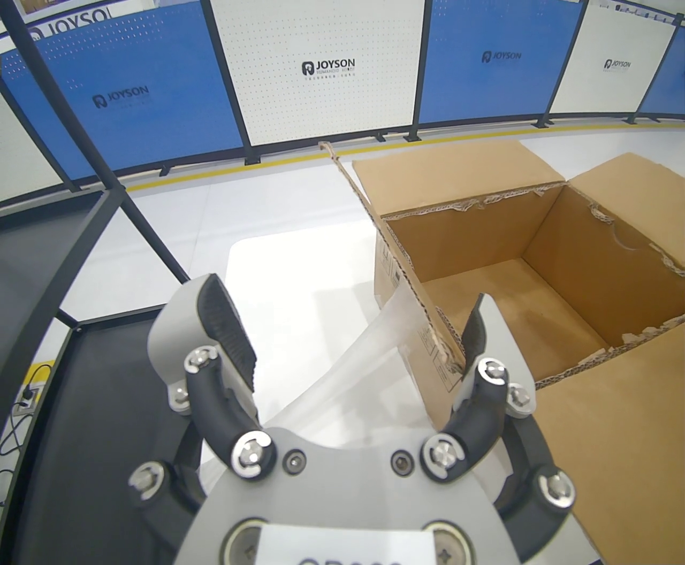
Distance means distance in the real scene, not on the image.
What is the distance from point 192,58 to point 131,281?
4.975ft

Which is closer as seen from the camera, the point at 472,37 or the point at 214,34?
the point at 214,34

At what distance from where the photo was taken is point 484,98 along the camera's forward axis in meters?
2.209

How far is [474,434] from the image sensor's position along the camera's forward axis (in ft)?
0.217

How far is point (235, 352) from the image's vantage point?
10.0cm

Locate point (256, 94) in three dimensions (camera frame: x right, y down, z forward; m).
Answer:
(-0.684, -1.399, 1.831)

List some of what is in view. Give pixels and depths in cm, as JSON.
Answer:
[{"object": "box floor", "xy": [536, 289], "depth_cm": 42.0}]

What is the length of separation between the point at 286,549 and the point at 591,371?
0.772ft

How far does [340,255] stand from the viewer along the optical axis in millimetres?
506

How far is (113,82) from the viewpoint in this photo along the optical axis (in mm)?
1573

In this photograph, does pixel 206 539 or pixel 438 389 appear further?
pixel 438 389

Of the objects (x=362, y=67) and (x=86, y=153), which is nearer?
(x=86, y=153)

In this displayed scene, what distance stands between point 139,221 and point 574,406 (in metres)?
0.700

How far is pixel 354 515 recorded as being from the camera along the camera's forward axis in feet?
0.170

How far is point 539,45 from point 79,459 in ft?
11.539

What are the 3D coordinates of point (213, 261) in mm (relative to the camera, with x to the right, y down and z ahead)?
(-749, -124, 1409)

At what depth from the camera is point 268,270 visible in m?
0.489

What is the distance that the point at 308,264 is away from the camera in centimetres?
49.4
